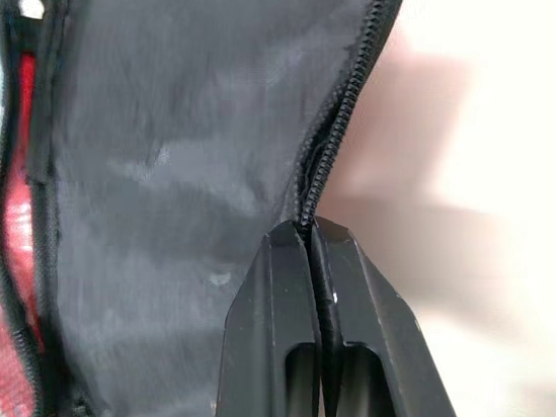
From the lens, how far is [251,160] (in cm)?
11.7

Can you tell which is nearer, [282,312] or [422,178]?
[282,312]

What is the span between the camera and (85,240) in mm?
157

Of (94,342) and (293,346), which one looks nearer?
(293,346)

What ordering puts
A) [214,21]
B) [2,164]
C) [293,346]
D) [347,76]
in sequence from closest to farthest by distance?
[293,346] < [347,76] < [214,21] < [2,164]

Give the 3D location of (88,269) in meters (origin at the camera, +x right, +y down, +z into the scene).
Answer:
(-0.074, 0.024, 0.155)

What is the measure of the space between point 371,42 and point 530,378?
0.300 feet

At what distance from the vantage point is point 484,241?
0.114 m

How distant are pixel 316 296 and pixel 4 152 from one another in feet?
0.565

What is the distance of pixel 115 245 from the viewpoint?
0.479 ft

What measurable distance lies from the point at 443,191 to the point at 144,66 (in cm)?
11.0

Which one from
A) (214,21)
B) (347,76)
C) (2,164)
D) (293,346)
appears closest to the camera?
(293,346)

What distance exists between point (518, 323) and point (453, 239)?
2.6 cm

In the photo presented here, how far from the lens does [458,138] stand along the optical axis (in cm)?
12.2

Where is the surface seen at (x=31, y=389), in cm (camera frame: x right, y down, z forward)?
(-10.4, 7.6, 16.5)

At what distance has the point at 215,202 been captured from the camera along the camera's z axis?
0.401 ft

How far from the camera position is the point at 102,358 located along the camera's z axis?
152 millimetres

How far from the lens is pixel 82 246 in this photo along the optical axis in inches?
6.23

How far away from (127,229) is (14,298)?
8.0 centimetres

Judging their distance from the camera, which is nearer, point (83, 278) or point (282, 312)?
point (282, 312)

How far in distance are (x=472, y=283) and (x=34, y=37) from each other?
0.650 ft

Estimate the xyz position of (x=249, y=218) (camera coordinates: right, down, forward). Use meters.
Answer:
(-0.008, 0.003, 0.114)

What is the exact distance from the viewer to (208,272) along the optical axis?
121 millimetres
